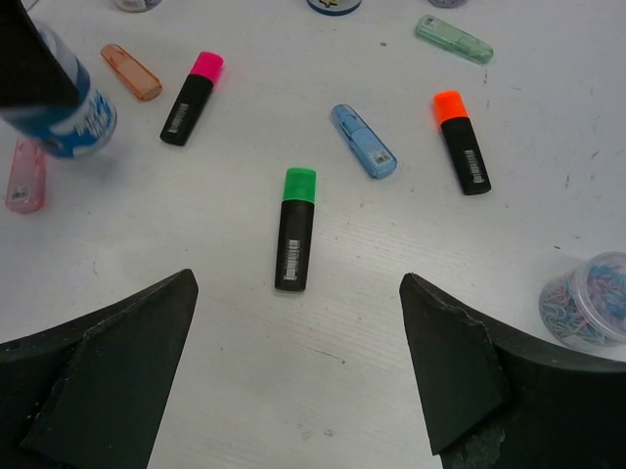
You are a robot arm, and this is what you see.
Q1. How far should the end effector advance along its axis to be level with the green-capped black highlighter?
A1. 118mm

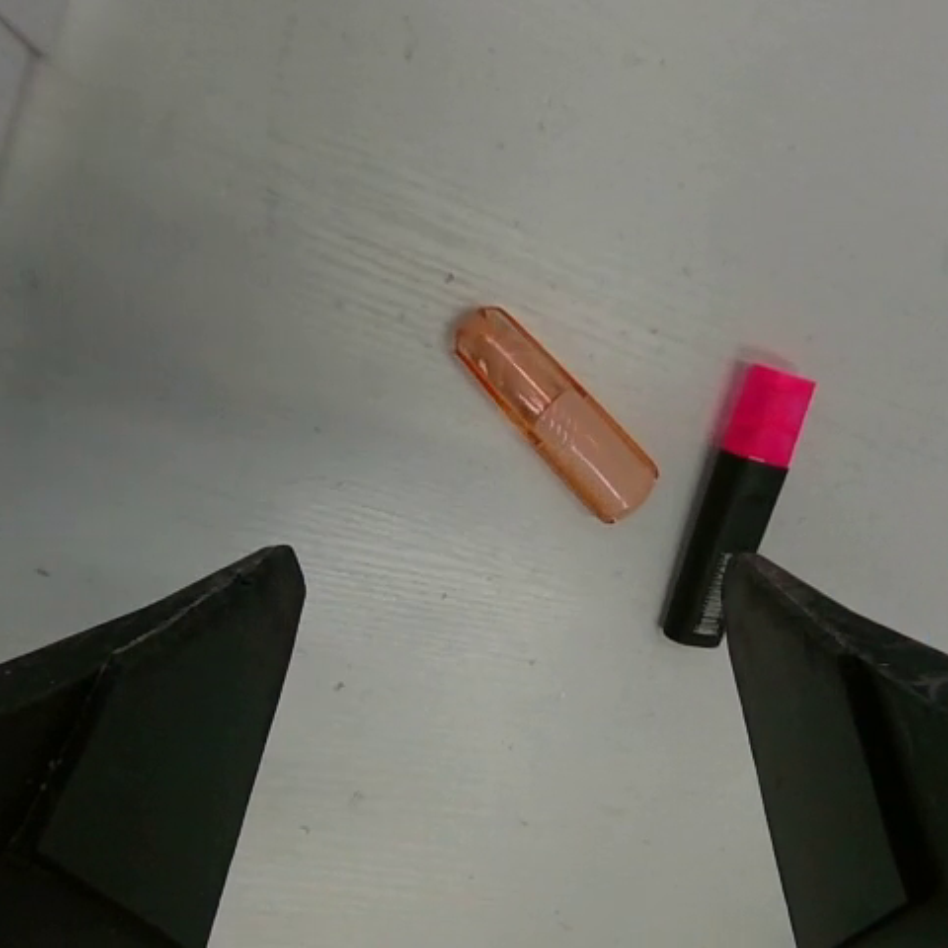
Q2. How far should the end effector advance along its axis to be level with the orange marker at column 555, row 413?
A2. 91mm

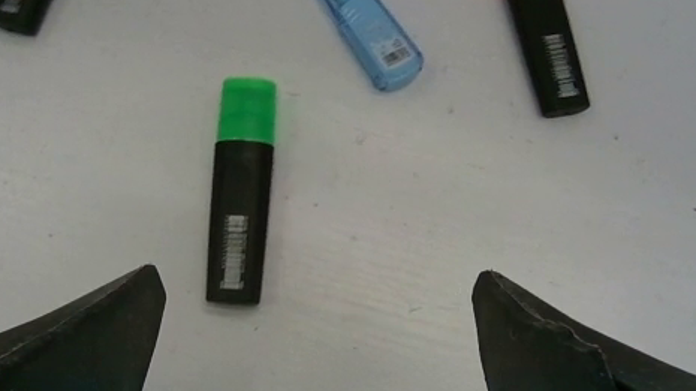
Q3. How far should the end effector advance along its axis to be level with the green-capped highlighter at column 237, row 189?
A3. 94mm

